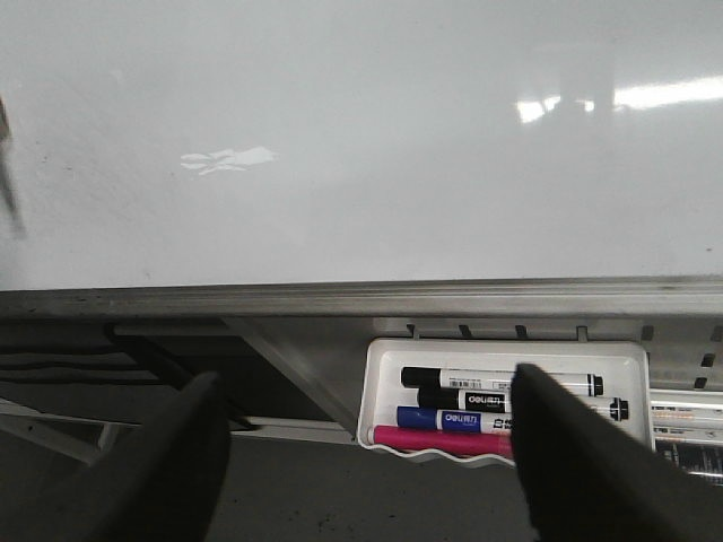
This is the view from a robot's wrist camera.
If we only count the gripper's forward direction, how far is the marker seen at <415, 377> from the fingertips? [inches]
10.8 inches.

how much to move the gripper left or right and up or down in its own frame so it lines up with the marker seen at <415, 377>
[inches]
Right by 1.7 inches, down by 6.7 inches.

